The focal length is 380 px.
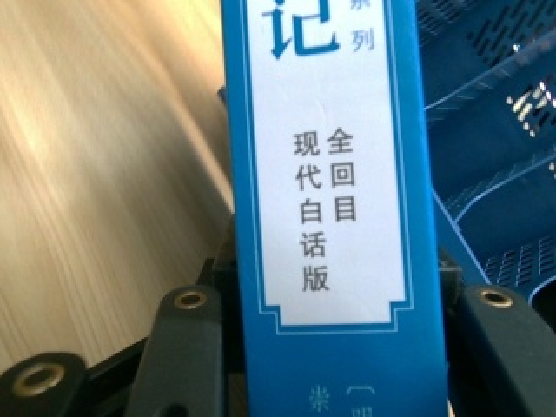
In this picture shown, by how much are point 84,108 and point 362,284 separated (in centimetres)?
18.8

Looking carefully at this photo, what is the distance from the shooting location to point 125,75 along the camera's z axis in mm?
229

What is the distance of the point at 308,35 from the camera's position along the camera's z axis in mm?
63

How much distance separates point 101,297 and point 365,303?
13.1cm

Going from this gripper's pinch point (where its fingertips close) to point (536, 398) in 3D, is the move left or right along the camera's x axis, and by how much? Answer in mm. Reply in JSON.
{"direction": "right", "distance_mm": 22}

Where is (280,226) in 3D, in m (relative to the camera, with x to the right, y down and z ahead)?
(0.001, 0.003, 0.065)

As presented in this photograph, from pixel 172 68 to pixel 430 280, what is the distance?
249 millimetres

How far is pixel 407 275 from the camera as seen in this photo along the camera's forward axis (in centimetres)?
6.2

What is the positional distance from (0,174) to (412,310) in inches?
6.53

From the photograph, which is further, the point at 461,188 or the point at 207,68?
the point at 461,188

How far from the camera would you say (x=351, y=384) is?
0.06 m

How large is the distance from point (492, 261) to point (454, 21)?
0.26m

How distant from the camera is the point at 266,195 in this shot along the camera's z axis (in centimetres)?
6.6

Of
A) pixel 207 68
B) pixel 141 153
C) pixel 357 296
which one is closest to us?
pixel 357 296

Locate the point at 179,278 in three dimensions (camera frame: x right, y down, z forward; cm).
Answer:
(-4.8, 3.5, 18.8)

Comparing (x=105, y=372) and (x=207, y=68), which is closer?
(x=105, y=372)

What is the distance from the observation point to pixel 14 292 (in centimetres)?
13.8

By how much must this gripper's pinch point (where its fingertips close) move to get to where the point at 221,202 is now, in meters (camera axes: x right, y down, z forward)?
(-0.046, -0.010, 0.122)

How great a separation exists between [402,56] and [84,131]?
17.6 cm

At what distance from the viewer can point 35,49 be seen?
0.638 ft

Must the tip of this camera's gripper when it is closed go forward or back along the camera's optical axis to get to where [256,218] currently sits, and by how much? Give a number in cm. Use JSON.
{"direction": "back", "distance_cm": 4.6}

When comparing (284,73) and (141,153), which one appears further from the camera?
(141,153)

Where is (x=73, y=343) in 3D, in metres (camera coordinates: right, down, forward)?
(-0.077, 0.051, 0.143)

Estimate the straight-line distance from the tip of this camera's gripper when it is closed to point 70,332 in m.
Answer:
0.10

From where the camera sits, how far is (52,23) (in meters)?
0.21

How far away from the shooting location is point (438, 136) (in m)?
0.43

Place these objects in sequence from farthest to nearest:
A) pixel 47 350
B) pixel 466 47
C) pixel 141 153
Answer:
pixel 466 47 → pixel 141 153 → pixel 47 350
